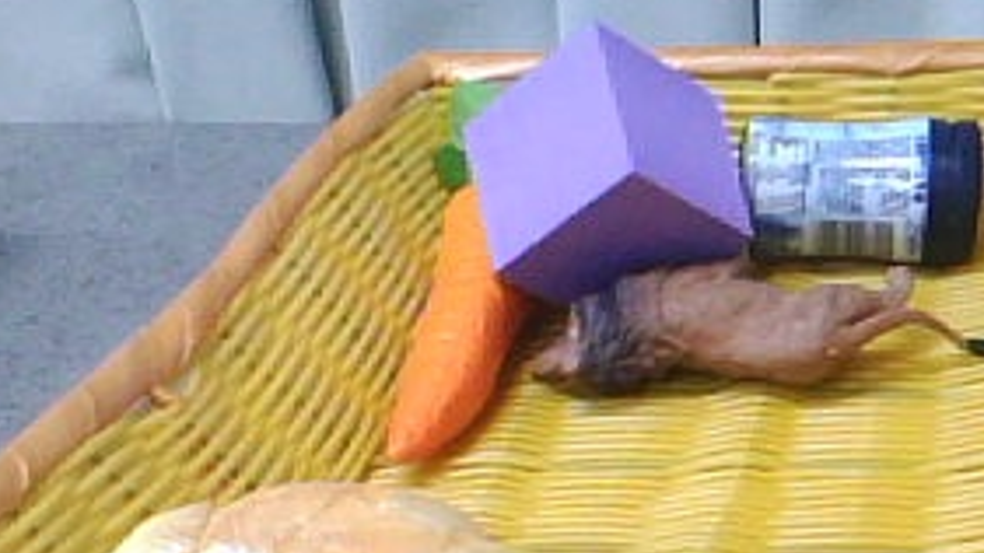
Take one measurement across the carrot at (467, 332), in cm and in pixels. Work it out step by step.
Physical span ~ 2.9 cm
Edge pixels: (418, 319), (512, 345)
Span in the image = sqrt((512 - 418)**2 + (345 - 319)**2) = 98 px
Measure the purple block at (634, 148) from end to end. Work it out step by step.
Physical span ~ 7.9 cm
Edge pixels: (480, 190), (723, 124)
Span in the image = sqrt((723 - 480)**2 + (190 - 124)**2) = 252 px
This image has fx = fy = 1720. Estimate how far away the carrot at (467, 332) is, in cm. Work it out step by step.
Depth = focal length * physical span / span in the image = 1720 * 2.9 / 98 = 50.9 cm
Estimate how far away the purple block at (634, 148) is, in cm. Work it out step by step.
Depth = focal length * physical span / span in the image = 1720 * 7.9 / 252 = 53.9 cm
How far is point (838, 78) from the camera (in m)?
0.59
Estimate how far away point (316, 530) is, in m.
0.35
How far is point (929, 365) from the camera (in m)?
0.52
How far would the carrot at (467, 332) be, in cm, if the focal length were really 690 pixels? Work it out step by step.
Depth = focal length * physical span / span in the image = 690 * 2.9 / 98 = 20.4 cm
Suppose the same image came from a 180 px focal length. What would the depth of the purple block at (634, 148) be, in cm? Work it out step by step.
Depth = focal length * physical span / span in the image = 180 * 7.9 / 252 = 5.6 cm
